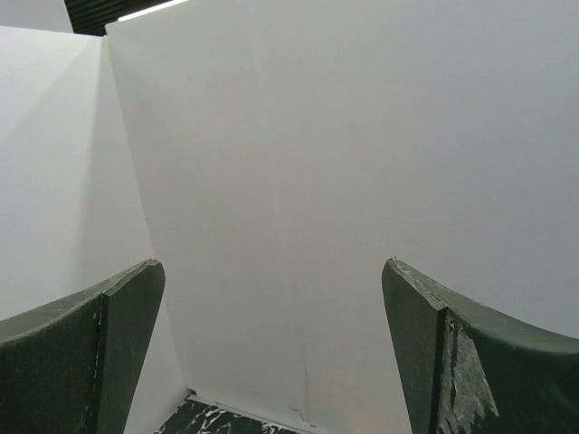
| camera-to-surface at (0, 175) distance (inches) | 27.5 |
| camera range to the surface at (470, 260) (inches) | 25.9 |
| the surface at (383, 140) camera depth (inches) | 26.6 |
